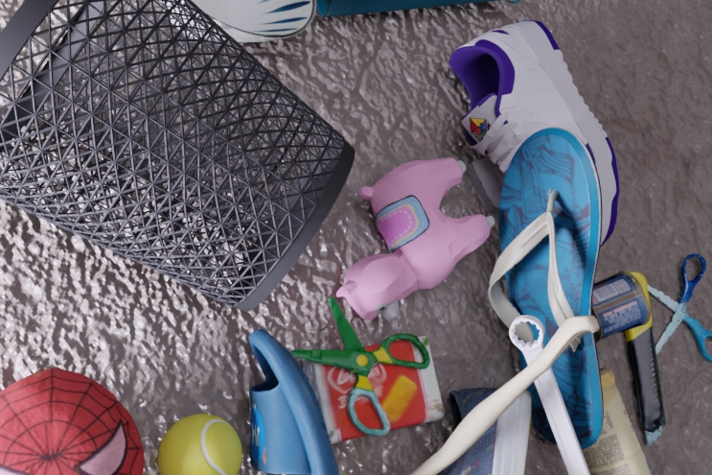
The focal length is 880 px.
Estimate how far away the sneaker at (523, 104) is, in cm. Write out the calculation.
Edge pixels: (488, 31), (603, 242)
Real span across the view ~ 23.1 cm
Span in the image = sqrt((603 - 488)**2 + (242 - 31)**2) = 240 px
Distance = focal length * real span / span in the image = 880 * 23.1 / 240 = 84.7 cm
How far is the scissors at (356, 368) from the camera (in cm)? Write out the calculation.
Edge pixels: (332, 297), (374, 436)
Real span across the view ~ 12.4 cm
Span in the image = sqrt((374 - 332)**2 + (436 - 297)**2) = 145 px
Distance = focal length * real span / span in the image = 880 * 12.4 / 145 = 75.3 cm
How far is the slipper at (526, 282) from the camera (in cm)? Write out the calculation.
Edge pixels: (548, 128), (550, 440)
Real span across the view ~ 28.0 cm
Span in the image = sqrt((550 - 548)**2 + (440 - 128)**2) = 312 px
Distance = focal length * real span / span in the image = 880 * 28.0 / 312 = 79.0 cm
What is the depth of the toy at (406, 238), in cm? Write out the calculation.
Edge pixels: (336, 297), (489, 216)
Real span across the view ~ 15.9 cm
Span in the image = sqrt((489 - 336)**2 + (297 - 216)**2) = 173 px
Distance = focal length * real span / span in the image = 880 * 15.9 / 173 = 80.9 cm
